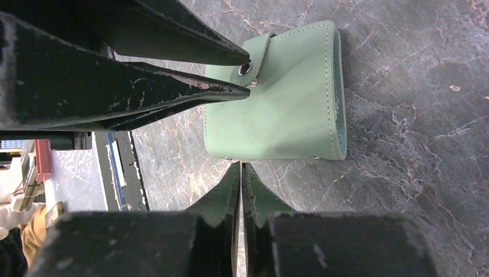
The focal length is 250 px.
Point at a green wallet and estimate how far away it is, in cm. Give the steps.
Location: (284, 124)
Opposite edges: (275, 35), (275, 158)
Size in the image = 158 - 35 = 123 px
Real size: about 7.7 cm
Distance from the camera = focal length * real size / size in the image = 250 * 7.7 / 123 = 15.7 cm
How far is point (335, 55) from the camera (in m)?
0.131
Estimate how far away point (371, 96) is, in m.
0.132
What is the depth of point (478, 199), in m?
0.105
